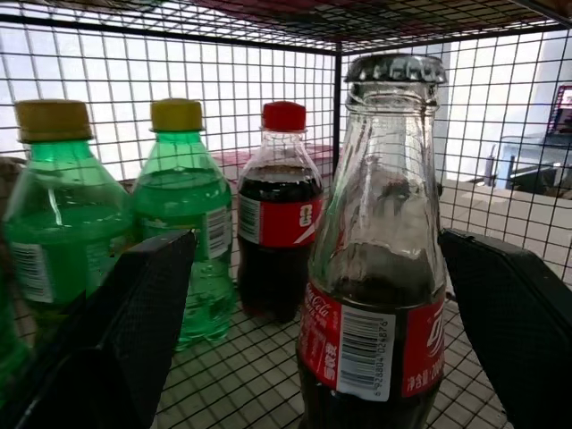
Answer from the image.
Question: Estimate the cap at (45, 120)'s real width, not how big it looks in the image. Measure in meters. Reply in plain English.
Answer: Width-wise, the cap at (45, 120) comes in at 0.019 m.

